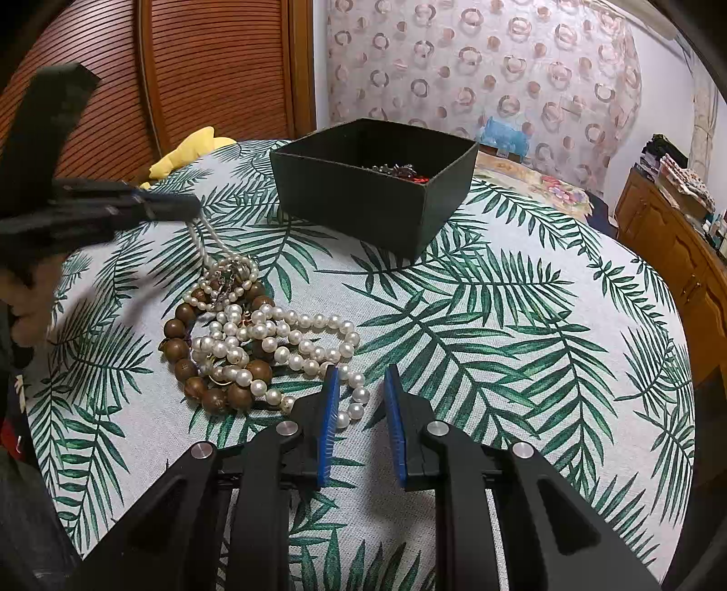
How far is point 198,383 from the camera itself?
0.116 metres

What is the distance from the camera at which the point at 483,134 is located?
1.555 meters

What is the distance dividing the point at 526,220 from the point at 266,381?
0.251 m

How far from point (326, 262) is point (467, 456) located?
0.147 metres

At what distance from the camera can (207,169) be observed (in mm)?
323

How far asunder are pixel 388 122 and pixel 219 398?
0.896ft

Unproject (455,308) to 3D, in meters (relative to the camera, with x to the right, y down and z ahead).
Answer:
(0.054, 0.001, 0.158)

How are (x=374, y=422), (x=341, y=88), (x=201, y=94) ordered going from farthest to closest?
1. (x=341, y=88)
2. (x=201, y=94)
3. (x=374, y=422)

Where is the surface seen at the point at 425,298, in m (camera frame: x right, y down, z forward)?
(0.038, -0.005, 0.163)

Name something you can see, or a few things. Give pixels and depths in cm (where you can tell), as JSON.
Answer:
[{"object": "black open box", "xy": [364, 200], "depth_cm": 16.8}, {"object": "brown wooden bead bracelet", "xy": [174, 351]}, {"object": "palm-leaf tablecloth", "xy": [500, 319], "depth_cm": 15.2}, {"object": "slatted wooden door", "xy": [203, 67]}, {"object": "pearl strand", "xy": [216, 237]}]

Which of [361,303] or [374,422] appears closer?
[374,422]

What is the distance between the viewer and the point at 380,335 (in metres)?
0.147

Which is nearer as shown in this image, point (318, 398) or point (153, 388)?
point (318, 398)

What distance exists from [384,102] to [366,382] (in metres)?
2.247

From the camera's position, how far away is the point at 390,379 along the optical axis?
4.39 inches

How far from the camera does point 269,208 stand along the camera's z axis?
23.4cm

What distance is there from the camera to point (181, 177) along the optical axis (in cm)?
31.9

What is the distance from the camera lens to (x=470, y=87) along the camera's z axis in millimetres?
1374
